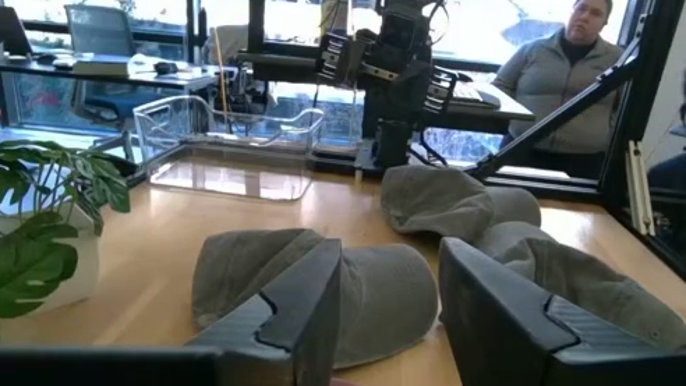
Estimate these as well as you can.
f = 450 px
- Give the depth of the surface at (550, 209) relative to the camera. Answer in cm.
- It's about 71.6 cm away.
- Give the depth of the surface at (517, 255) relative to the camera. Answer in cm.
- It's about 42.2 cm away.
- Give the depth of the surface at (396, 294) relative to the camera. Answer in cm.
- It's about 38.2 cm away.
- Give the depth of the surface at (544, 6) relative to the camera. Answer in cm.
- It's about 301.6 cm away.
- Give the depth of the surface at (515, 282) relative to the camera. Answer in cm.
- It's about 8.0 cm away.
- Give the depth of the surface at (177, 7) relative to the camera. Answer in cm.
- It's about 322.8 cm away.
